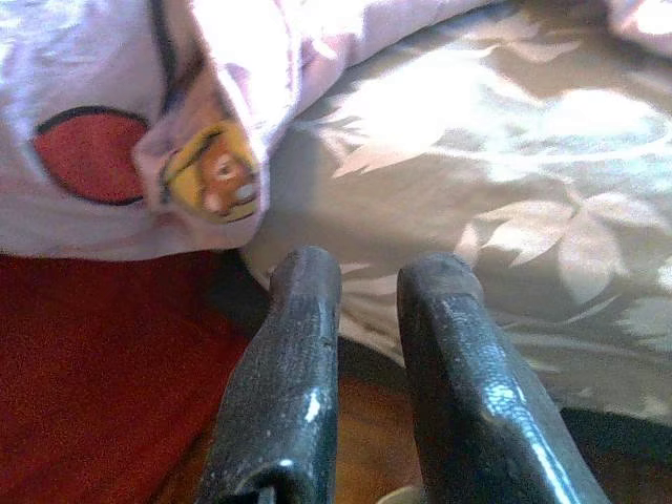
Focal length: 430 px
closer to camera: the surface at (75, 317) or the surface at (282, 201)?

Looks like the surface at (282, 201).

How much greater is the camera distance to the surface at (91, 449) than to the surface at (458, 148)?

The surface at (91, 449) sits 183 millimeters further back.

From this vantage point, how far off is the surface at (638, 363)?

About 273 millimeters from the camera.

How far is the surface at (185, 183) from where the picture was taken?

Estimated at 206 millimeters.

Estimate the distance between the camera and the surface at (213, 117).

Estimated at 200 millimeters.

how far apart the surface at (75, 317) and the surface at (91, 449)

roughly 140 millimeters

